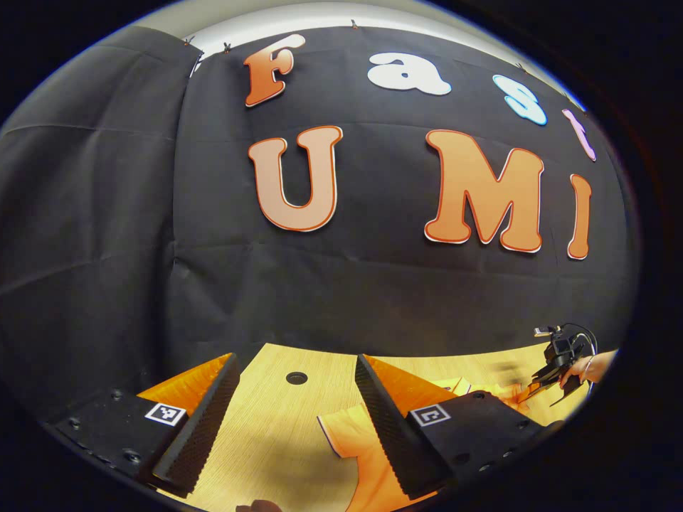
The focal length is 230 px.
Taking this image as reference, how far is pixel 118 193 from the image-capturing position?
35.6cm

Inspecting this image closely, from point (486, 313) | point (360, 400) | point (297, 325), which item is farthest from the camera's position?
point (297, 325)

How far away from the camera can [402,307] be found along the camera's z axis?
0.598 m

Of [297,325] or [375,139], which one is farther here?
[297,325]

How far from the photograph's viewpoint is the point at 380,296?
0.604 m

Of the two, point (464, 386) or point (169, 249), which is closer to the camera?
point (464, 386)

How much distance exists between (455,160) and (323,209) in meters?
0.372

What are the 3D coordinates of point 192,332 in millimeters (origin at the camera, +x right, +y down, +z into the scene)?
(-504, 305, 620)

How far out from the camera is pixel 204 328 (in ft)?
2.106

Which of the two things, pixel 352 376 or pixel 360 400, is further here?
pixel 352 376

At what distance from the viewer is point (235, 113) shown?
568 mm

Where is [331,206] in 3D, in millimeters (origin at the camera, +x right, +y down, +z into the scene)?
(-24, -143, 568)

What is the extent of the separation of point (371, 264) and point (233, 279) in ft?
1.413

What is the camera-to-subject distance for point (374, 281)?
59.5 cm

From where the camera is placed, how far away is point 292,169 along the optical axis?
58.0 cm

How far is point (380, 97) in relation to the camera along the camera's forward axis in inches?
18.05

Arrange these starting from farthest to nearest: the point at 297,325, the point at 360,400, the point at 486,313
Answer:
the point at 297,325 → the point at 486,313 → the point at 360,400

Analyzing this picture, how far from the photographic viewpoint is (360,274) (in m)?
0.599

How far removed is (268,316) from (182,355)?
0.387m

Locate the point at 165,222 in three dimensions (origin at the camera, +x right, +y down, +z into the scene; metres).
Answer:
(-0.537, -0.124, 0.543)

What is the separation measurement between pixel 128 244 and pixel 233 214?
0.344m

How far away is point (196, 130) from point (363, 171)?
564 mm

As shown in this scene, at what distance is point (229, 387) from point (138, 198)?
0.653 meters
